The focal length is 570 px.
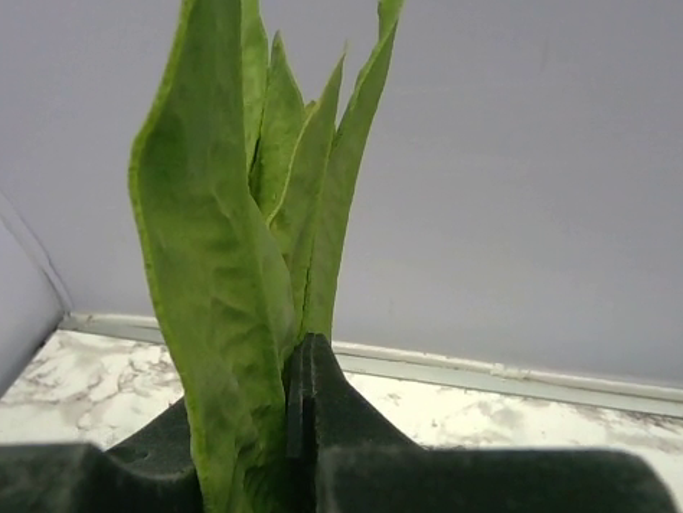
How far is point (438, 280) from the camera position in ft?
1.817

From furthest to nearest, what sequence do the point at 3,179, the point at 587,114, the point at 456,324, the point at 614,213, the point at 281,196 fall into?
the point at 3,179 > the point at 456,324 > the point at 614,213 > the point at 587,114 > the point at 281,196

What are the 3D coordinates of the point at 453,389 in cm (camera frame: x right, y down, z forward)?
(11.3, 13.6, 58.1)

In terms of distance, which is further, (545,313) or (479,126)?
(545,313)

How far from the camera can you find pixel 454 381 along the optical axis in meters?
0.592

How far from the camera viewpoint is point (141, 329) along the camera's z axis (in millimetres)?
735

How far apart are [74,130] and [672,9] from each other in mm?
515

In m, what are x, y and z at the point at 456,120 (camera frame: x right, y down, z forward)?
(0.086, -0.103, 0.437)

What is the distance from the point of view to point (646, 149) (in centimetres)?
41.0

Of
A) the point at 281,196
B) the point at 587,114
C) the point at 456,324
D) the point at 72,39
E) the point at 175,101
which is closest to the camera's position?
the point at 175,101

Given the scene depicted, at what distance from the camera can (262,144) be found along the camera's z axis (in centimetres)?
12.3

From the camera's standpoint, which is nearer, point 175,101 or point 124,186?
point 175,101

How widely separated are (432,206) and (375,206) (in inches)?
2.05

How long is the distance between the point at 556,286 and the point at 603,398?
0.411 ft

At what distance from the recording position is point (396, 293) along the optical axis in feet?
1.908

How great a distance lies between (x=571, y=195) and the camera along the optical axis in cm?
45.2

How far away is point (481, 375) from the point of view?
1.950 feet

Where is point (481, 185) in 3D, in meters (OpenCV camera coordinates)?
(0.113, -0.057, 0.469)

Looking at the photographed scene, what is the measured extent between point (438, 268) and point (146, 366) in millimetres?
378

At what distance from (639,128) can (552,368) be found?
0.271 m

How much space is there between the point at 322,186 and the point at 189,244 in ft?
0.192

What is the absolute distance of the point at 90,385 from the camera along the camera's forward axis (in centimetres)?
66.8

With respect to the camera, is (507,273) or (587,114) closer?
(587,114)
